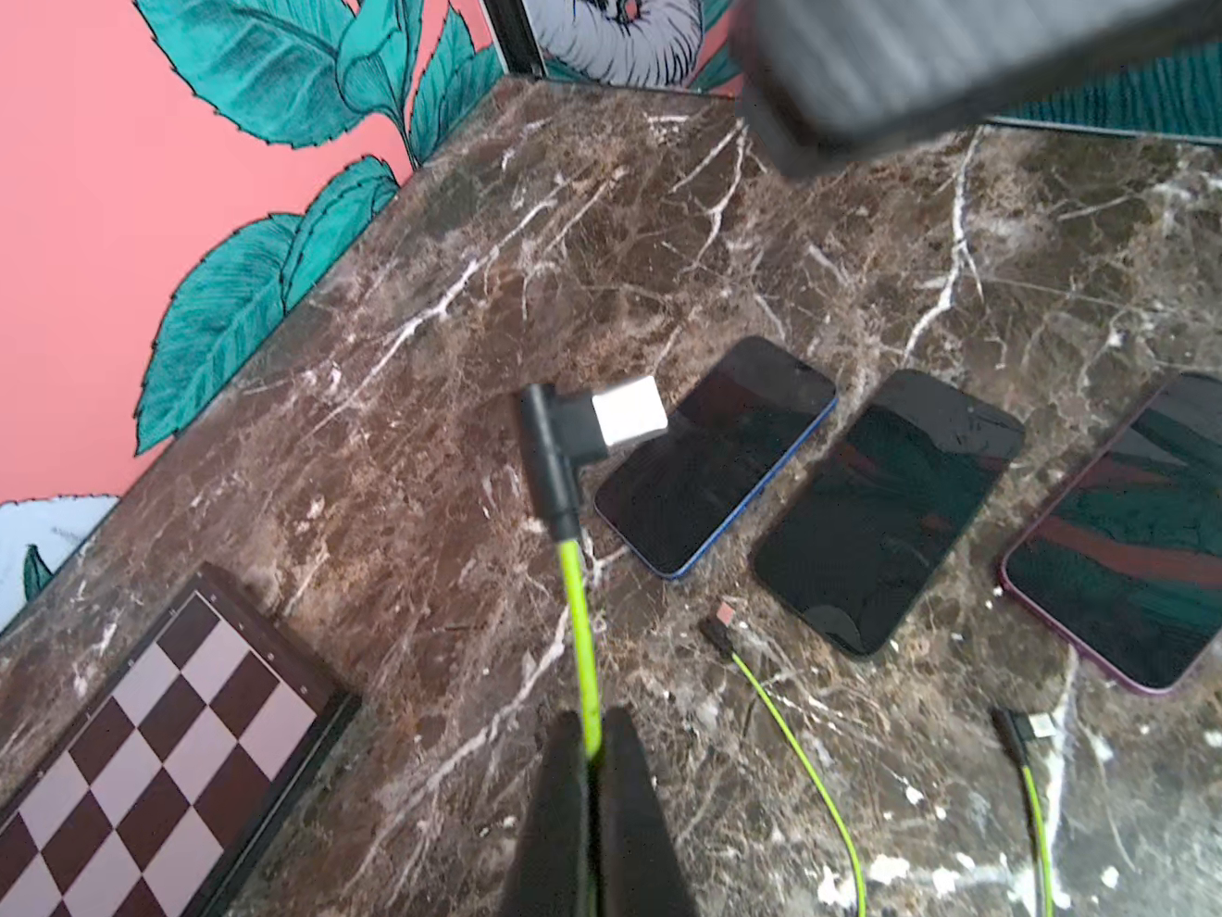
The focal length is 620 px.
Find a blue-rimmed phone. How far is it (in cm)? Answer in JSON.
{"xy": [692, 477], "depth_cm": 35.9}
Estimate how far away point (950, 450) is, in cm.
32.4
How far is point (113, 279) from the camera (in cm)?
48.3
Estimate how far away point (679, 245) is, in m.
0.475
